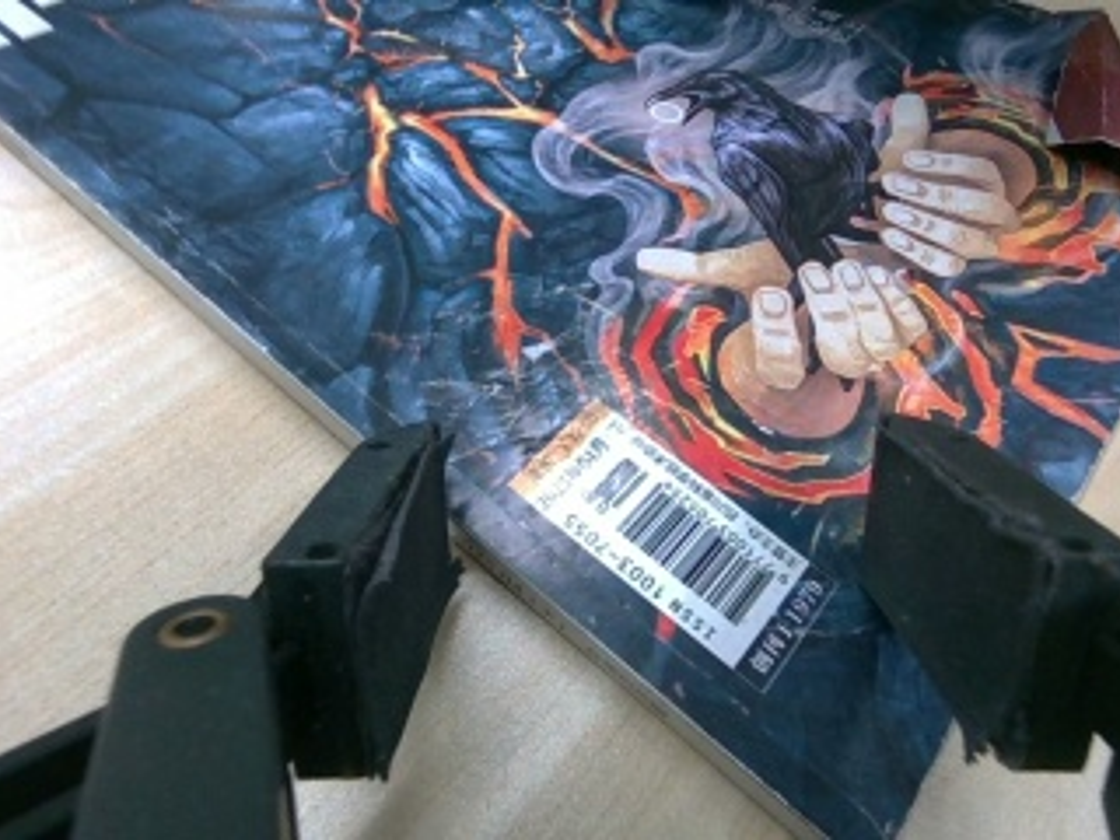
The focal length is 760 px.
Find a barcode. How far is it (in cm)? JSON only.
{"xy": [666, 533], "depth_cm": 9.7}
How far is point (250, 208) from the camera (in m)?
0.13
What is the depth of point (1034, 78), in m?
0.18
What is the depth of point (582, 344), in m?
0.11
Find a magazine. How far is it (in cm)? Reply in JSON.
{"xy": [638, 236], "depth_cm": 13.0}
